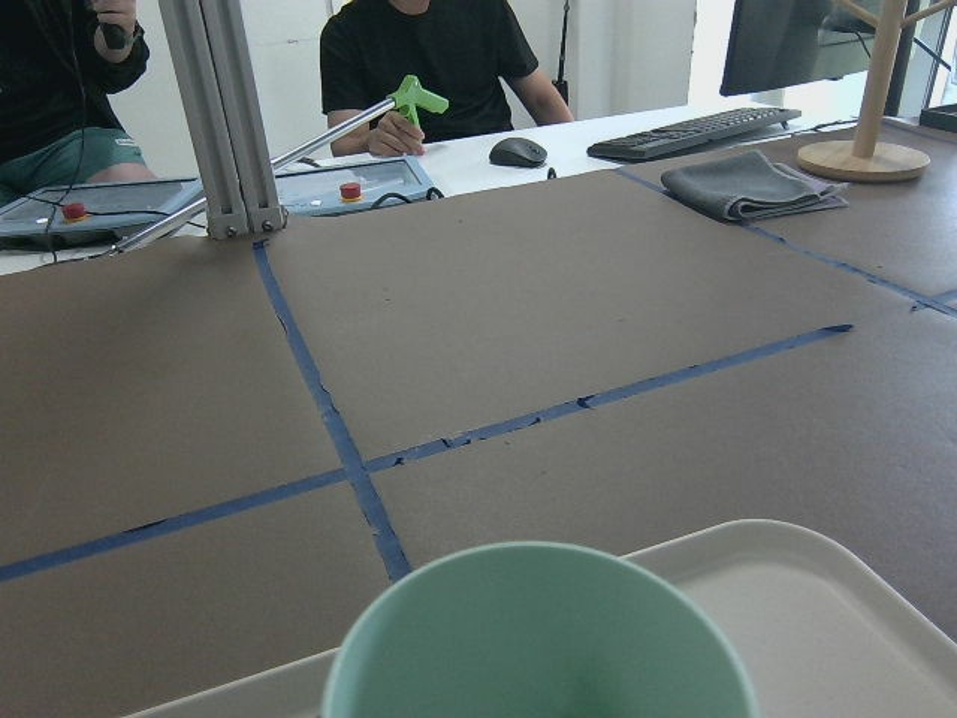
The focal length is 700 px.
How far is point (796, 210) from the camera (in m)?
0.631
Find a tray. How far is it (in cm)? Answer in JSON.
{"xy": [829, 642], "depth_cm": 24.2}
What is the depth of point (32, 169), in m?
1.350
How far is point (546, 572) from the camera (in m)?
0.181
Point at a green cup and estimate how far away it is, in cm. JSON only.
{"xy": [533, 628], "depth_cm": 18.4}
